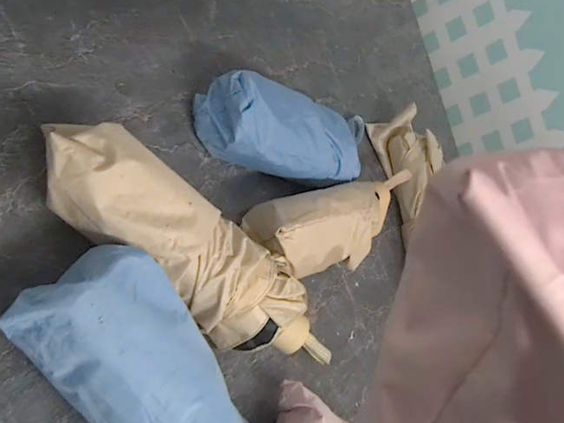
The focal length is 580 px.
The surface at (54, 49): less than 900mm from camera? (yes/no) Yes
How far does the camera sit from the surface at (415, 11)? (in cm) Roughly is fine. 90cm
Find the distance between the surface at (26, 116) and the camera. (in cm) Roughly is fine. 36cm
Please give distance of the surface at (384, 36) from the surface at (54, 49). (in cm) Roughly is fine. 47cm
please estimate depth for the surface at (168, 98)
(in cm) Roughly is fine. 44cm
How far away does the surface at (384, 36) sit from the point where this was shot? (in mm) 749mm
